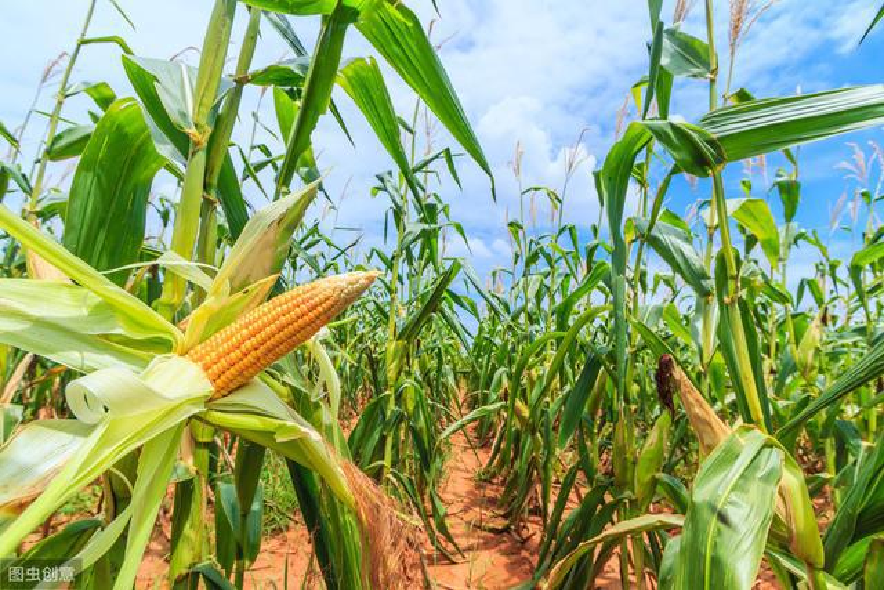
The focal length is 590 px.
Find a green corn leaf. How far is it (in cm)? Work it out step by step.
Pixel: (112, 191)
Endpoints: (98, 270), (129, 98)
Span in pixels = sqrt((129 - 98)**2 + (270 - 98)**2) = 175 px
Real span ~ 17.0 cm
Distance = focal length * real span / span in pixels = 590 * 17.0 / 175 = 57.3 cm
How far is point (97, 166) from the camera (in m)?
0.570
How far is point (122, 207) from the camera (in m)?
0.588
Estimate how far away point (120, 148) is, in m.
0.580
